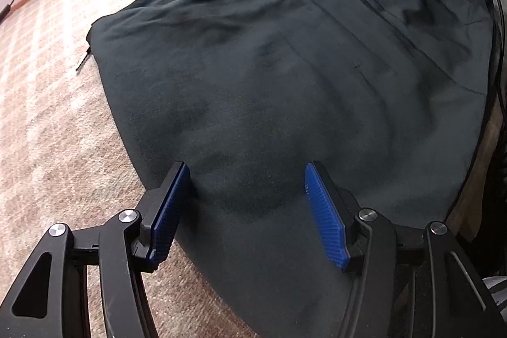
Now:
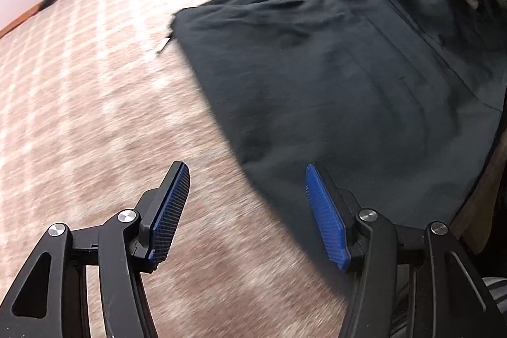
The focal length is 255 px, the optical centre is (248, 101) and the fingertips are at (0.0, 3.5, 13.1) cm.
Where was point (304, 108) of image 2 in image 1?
[226, 120]
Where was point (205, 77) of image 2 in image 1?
[114, 93]
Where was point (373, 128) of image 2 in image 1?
[316, 135]
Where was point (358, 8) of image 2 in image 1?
out of view
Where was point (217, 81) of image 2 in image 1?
[127, 96]
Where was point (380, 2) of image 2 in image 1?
out of view
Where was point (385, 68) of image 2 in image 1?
[334, 55]
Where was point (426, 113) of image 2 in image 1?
[389, 105]
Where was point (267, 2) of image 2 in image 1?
out of view
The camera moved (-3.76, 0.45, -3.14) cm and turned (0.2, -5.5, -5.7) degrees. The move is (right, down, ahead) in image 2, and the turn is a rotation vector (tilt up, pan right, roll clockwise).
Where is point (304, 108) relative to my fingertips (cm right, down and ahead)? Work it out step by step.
Same point in image 1: (226, 120)
Lens distortion: small
Corrected for the turn = (226, 120) rotated by (-0.2, 5.5, 5.7) degrees = (249, 120)
Disparity in x = 249 - 304 = -55 px
Pixels from centre = 249 - 248 = 1 px
Depth = (focal length · move right - pixels from centre · move ahead) / disparity = (255 · (-3.76) - 1 · (-3.14)) / (-55) = (-958.8 - (-3.14)) / (-55) = -955.66 / (-55) = 17.4 cm
Right of the camera = (x - centre x) · depth / focal length = (304 - 248) · 17.4 / 255 = 3.8 cm
Down from the camera = (y - centre y) · depth / focal length = (108 - 101) · 17.4 / 255 = 0.5 cm
Offset = (right, down, depth) - fingertips = (3.8, 0.5, 17.4) - (0.0, 3.5, 13.1) = (3.8, -3.0, 4.3) cm
Between the fingers? no
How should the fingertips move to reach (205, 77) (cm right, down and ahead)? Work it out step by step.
Same point in image 1: (114, 93)
Lens distortion: too large to triangulate
Depth by eye ≈ 18.8 cm
Right of the camera = (x - centre x) · depth / focal length = (205 - 248) · 18.8 / 255 = -3.2 cm
Down from the camera = (y - centre y) · depth / focal length = (77 - 101) · 18.8 / 255 = -1.8 cm
Offset = (right, down, depth) - fingertips = (-3.2, -1.8, 18.8) - (0.0, 3.5, 13.1) = (-3.2, -5.3, 5.7) cm
Between the fingers? no
